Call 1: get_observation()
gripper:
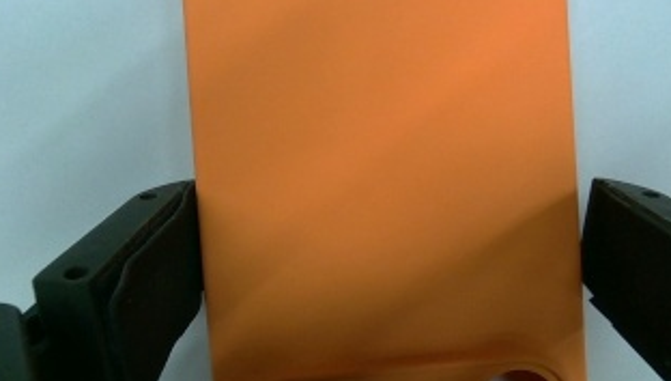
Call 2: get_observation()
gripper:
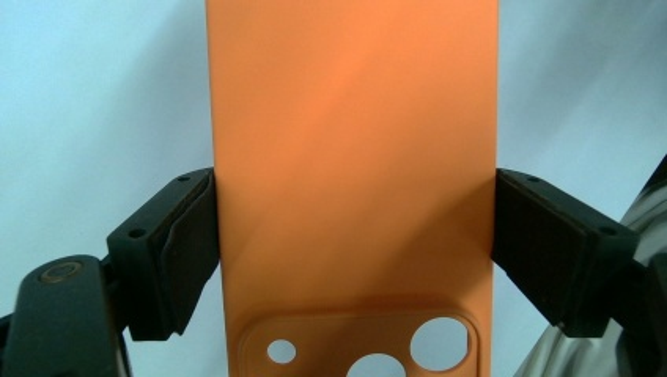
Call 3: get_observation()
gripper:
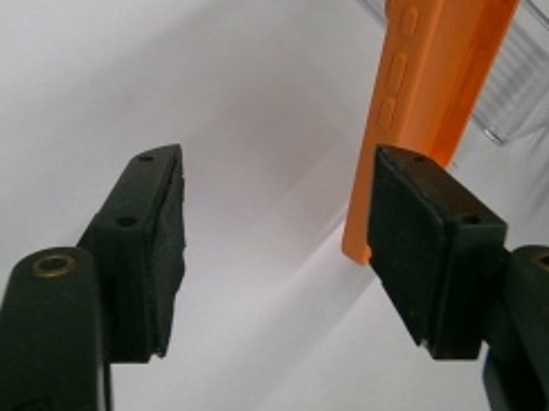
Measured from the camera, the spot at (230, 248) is 0.228 m away.
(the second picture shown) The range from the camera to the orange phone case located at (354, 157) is 0.083 m.
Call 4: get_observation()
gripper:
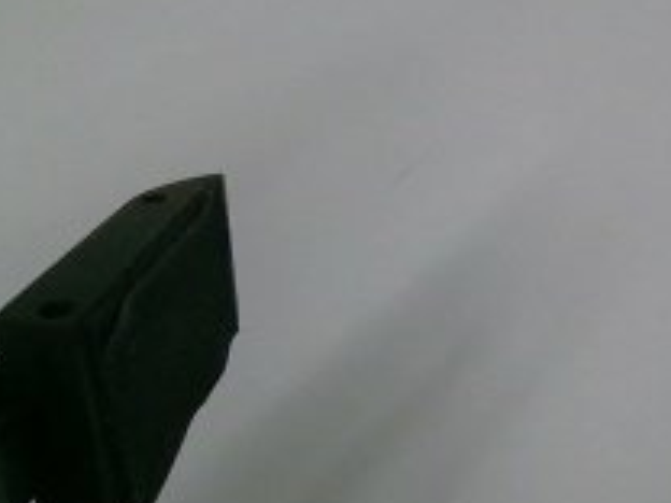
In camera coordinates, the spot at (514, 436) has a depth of 0.174 m.
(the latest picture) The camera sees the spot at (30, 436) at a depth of 0.077 m.
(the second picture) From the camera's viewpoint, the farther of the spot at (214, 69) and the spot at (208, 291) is the spot at (208, 291).
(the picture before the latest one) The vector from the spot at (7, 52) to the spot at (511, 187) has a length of 0.283 m.
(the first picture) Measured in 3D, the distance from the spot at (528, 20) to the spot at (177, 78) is 0.072 m.
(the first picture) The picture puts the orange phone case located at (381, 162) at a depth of 0.085 m.
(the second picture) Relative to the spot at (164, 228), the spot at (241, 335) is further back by 0.021 m.
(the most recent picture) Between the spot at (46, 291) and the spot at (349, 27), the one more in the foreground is the spot at (46, 291).
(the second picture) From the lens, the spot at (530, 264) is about 0.076 m away.
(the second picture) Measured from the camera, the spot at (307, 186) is 0.084 m away.
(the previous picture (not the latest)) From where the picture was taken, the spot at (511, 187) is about 0.298 m away.
